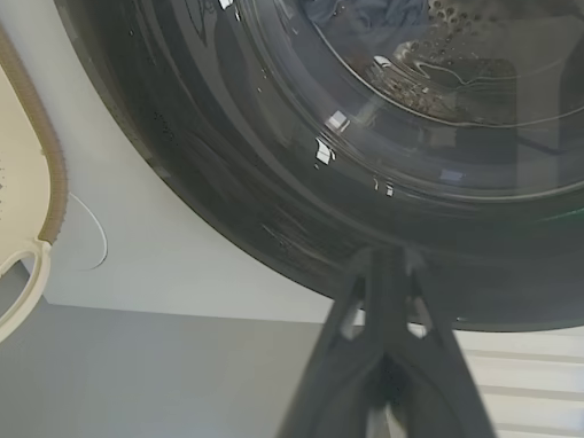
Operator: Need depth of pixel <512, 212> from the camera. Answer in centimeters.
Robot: 33.4
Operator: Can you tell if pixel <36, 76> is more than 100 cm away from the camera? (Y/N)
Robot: N
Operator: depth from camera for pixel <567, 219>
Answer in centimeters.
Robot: 32.1
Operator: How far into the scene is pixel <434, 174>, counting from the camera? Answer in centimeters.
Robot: 35.9
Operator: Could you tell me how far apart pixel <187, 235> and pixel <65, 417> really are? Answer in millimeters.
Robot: 273
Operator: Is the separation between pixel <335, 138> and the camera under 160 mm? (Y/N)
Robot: N
